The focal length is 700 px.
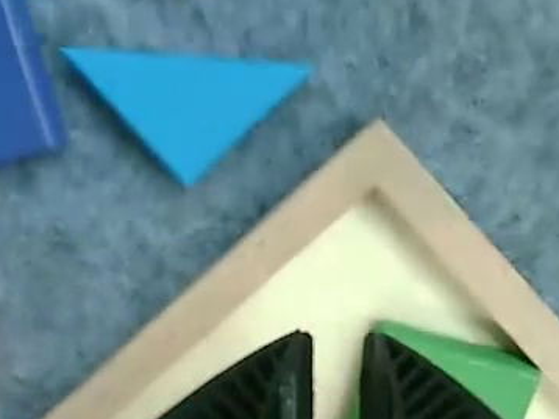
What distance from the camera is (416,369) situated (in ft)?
0.370

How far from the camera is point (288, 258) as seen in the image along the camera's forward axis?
142 mm

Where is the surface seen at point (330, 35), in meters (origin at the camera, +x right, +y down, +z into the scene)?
(0.010, -0.035, 0.141)

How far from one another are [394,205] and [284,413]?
0.047 m

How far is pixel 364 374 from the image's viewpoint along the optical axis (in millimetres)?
122

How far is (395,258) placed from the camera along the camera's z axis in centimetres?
14.6

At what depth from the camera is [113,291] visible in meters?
0.156

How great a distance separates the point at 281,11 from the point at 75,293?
0.241 feet

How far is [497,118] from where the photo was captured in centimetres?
14.1

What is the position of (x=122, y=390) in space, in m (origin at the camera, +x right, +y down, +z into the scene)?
(-0.032, 0.038, 0.151)

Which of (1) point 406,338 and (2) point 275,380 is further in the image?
(1) point 406,338

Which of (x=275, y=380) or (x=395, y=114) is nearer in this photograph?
(x=275, y=380)

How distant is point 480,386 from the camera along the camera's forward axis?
14.2cm

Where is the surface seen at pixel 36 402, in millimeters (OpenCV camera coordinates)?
(-53, 43, 162)

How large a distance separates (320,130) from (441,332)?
5.0cm

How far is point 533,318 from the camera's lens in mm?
141

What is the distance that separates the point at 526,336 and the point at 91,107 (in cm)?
10.1

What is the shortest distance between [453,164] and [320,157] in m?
0.028

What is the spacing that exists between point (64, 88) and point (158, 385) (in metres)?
0.065

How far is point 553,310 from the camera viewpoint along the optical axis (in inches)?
5.85
